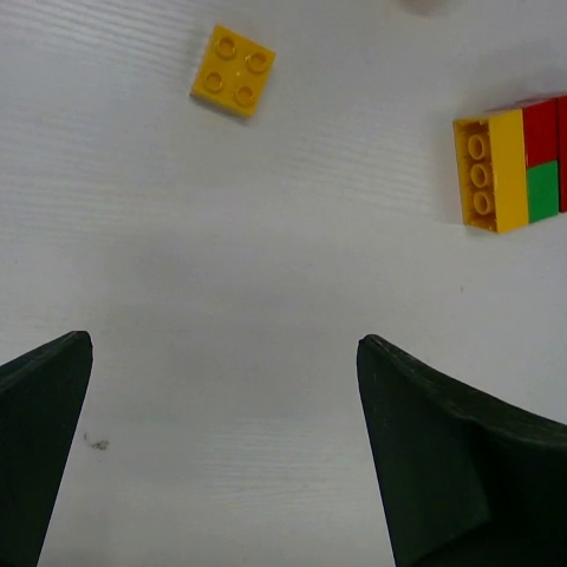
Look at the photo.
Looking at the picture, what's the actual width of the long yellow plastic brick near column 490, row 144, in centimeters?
Approx. 3.4 centimeters.

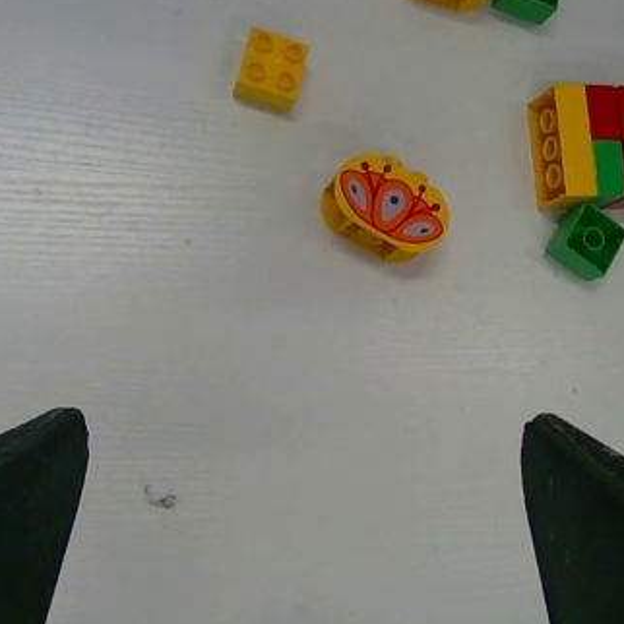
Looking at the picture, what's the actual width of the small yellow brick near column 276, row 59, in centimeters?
Approx. 3.0 centimeters.

